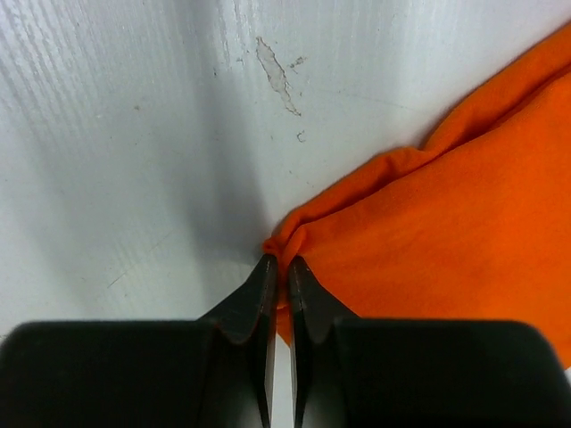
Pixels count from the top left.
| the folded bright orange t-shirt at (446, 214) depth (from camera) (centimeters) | 14.8 |
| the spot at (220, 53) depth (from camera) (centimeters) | 10.8 |
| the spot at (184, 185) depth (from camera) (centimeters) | 12.5 |
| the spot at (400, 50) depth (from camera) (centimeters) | 12.5 |
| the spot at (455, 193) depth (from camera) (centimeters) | 14.4 |
